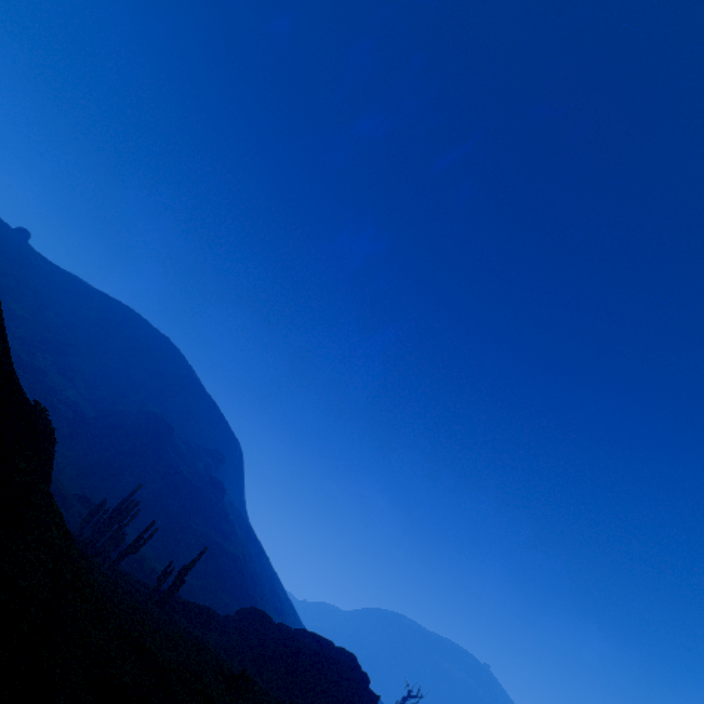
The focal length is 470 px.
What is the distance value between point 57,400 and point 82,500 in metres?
27.3

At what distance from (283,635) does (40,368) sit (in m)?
61.9

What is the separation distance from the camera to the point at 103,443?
239ft

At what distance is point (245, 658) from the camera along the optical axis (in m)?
31.8

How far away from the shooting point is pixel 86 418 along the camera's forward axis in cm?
7612

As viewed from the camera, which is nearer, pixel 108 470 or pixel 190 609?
pixel 190 609

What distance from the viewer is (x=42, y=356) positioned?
81588mm

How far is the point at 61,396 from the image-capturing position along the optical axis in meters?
75.2

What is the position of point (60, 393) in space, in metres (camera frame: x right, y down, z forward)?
(-44.19, 6.73, 75.50)

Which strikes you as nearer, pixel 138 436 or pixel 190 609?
pixel 190 609

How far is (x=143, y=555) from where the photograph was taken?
50.1 meters

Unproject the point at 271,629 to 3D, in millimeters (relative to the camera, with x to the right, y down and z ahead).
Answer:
(-6424, 22440, 36900)

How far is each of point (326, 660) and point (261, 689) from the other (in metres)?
17.5

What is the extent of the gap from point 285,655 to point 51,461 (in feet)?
91.4

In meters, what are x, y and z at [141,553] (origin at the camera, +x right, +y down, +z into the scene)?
(-22.14, 21.49, 50.15)

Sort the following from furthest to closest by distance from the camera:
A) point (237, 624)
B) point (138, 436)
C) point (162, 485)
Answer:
point (138, 436), point (162, 485), point (237, 624)

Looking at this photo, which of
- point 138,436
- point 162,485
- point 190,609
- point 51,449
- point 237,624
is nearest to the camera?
point 51,449

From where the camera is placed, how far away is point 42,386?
72.4m

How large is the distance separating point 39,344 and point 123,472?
29.9m

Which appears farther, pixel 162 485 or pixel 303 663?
pixel 162 485

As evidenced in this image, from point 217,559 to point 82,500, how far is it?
2349cm

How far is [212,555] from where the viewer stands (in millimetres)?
67448

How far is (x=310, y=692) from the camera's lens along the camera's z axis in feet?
101
